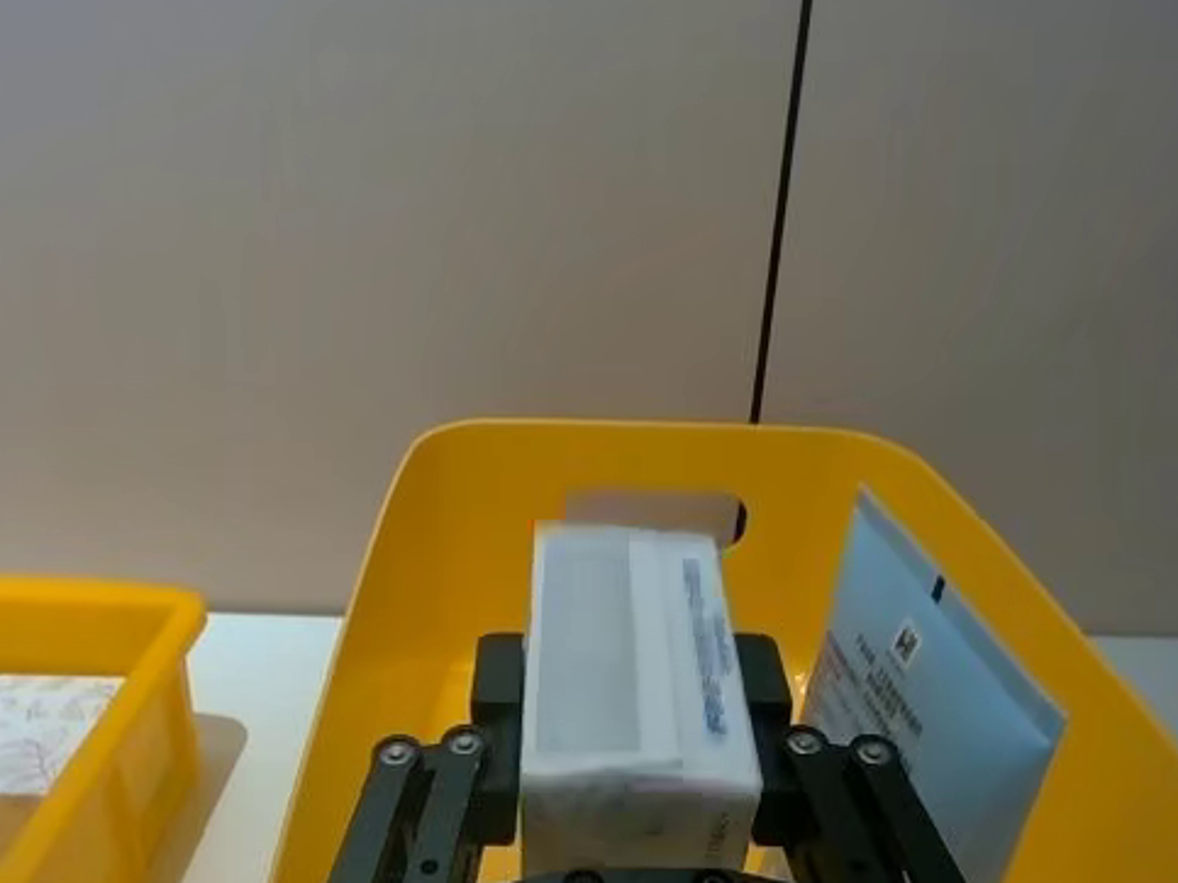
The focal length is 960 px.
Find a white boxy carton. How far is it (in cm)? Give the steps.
Pixel: (628, 686)
Endpoints: (525, 697), (745, 697)
Size in pixels = 745 − 525 = 220 px
Real size ≈ 3.5 cm
Distance from the camera = focal length × real size / size in pixels = 960 × 3.5 / 220 = 15.3 cm
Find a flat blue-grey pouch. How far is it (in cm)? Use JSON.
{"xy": [930, 703], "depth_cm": 17.6}
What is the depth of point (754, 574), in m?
0.416
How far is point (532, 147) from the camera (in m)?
0.373
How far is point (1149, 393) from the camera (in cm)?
42.0
